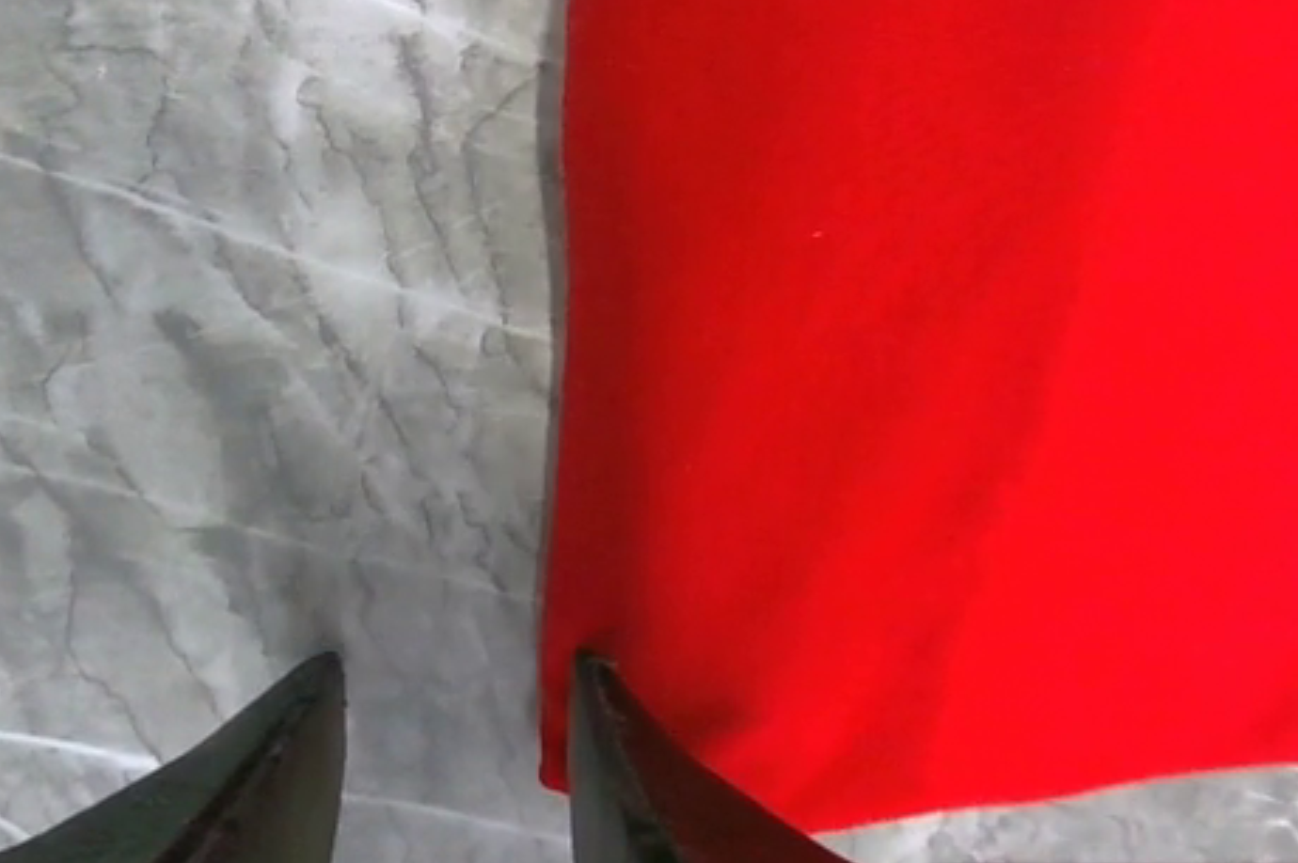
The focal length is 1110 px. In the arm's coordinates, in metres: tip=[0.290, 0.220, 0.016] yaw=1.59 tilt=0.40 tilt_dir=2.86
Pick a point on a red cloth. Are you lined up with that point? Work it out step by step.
Red cloth: at (966, 455)
Spot straight below the gripper: (448, 663)
Error right in the image ~ 0.068 m
Error up in the image ~ 0.029 m
Image right, in the arm's axes = (cos(yaw), sin(yaw)) = (cos(1.59), sin(1.59)) = (-0.019, 1.000)
Image up, in the arm's axes = (-sin(yaw), cos(yaw)) = (-1.000, -0.019)
Move = error right * image right + error up * image up = 0.068 * (-0.019, 1.000) + 0.029 * (-1.000, -0.019) = (-0.030, 0.067) m
Goal = tip + move = (0.290, 0.220) + (-0.030, 0.067) = (0.260, 0.287) m
Distance to move = sqrt((-0.030)**2 + 0.067**2) = 0.073 m
Lined up (within 0.02 m)? 0.073 >= 0.02, so no
